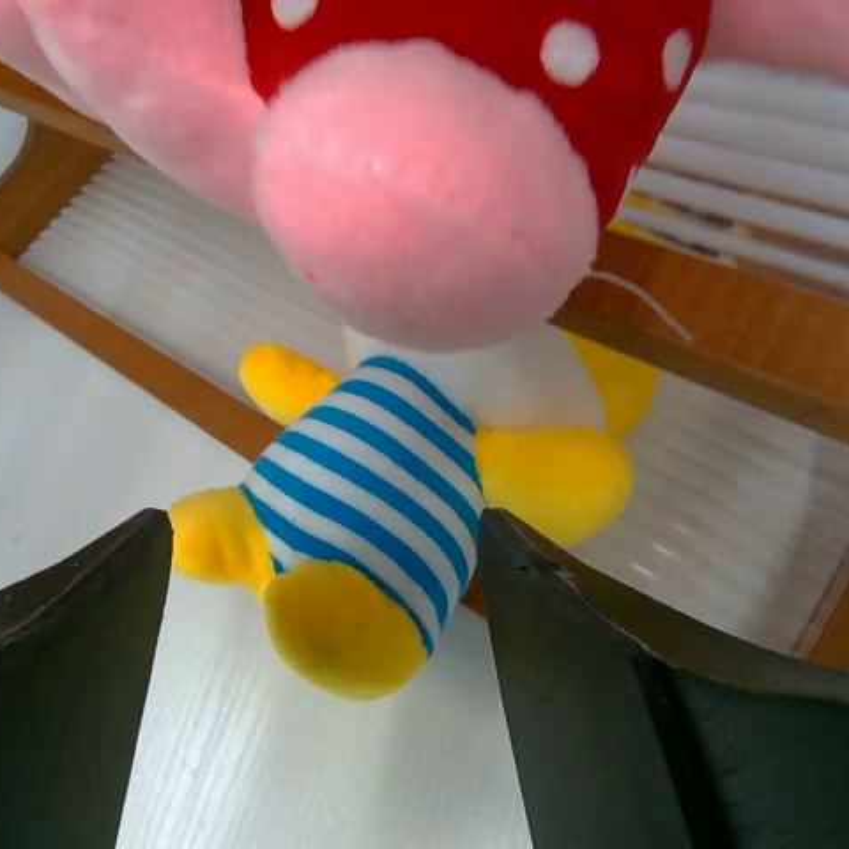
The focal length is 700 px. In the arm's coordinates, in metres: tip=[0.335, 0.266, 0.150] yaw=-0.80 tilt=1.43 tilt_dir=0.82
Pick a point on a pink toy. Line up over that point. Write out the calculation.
Pink toy: pixel (430, 195)
Going straight down, the gripper lands at: (372, 581)
Error right in the picture ≈ 0.040 m
Error up in the picture ≈ -0.009 m, after correcting for the viewing angle (in raw pixels, the point is above the landing spot)
Picture right, in the arm's axes = (cos(yaw), sin(yaw)) = (cos(-0.80), sin(-0.80)) = (0.697, -0.717)
Picture up, in the arm's axes = (-sin(yaw), cos(yaw)) = (0.717, 0.697)
Move = error right × picture right + error up × picture up = 0.040 × (0.697, -0.717) + (-0.009) × (0.717, 0.697) = (0.021, -0.035) m
Goal = tip + move = (0.335, 0.266) + (0.021, -0.035) = (0.356, 0.231) m
Length of the move = √(0.021² + (-0.035)²) = 0.041 m
Lined up to begin with (within 0.02 m)? 0.041 ≥ 0.02, so no
